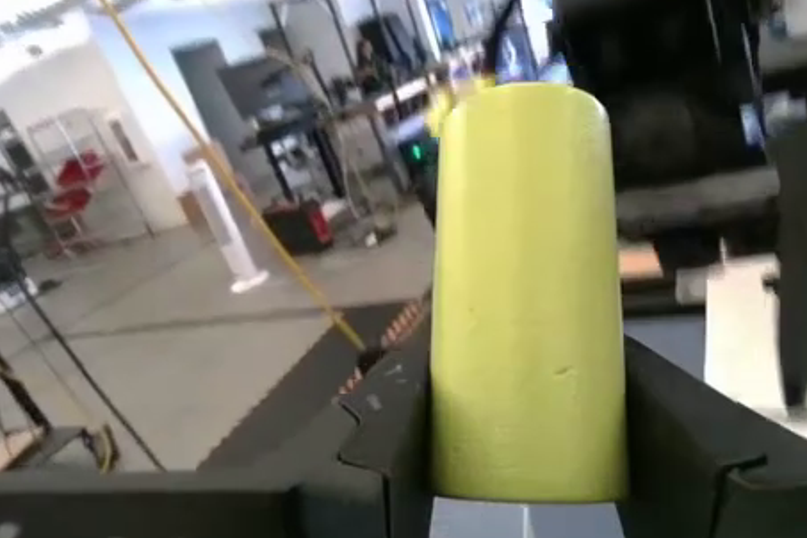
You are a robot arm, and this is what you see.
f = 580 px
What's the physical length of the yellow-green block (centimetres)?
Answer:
6.0 centimeters end to end.
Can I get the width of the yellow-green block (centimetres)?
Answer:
About 2.8 centimeters across.
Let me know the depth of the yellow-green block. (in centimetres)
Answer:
Depth: 7.9 centimeters.
